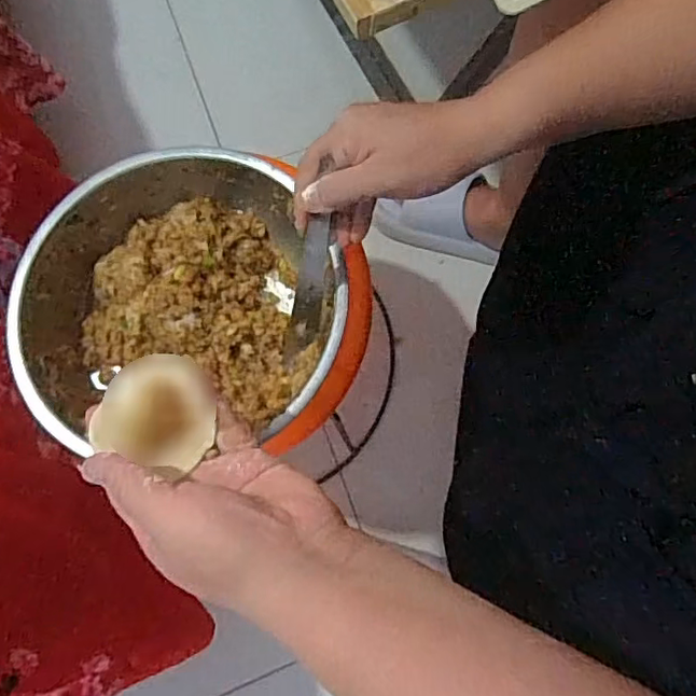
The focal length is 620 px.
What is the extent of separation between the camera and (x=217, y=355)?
47.2 cm

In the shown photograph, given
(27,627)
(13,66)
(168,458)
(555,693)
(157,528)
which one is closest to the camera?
(555,693)

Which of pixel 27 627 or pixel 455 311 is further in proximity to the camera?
pixel 455 311

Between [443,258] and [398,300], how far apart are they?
8.3 centimetres

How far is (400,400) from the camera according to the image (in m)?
0.803

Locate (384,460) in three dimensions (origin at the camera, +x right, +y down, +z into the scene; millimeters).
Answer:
(45, 132, 788)

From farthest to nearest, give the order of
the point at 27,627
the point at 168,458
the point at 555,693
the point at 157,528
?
the point at 27,627, the point at 168,458, the point at 157,528, the point at 555,693

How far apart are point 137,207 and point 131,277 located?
62 millimetres

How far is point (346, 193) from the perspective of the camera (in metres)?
0.340

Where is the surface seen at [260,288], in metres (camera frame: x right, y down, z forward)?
(-0.072, -0.051, 0.506)

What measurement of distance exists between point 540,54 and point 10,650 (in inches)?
20.22

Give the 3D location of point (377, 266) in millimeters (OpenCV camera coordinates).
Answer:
(39, -111, 808)

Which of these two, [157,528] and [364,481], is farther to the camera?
[364,481]

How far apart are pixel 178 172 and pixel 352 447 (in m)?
0.431

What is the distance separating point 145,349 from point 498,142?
0.984 ft

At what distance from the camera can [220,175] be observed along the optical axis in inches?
18.40

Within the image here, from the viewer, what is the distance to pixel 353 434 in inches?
31.09

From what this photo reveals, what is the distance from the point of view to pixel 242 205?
1.628 ft

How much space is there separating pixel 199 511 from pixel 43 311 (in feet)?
0.865

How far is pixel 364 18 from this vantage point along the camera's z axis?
0.302m

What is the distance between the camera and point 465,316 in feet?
2.699

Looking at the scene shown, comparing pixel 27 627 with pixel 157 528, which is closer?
pixel 157 528

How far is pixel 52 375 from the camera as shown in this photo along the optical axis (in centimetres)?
44.6
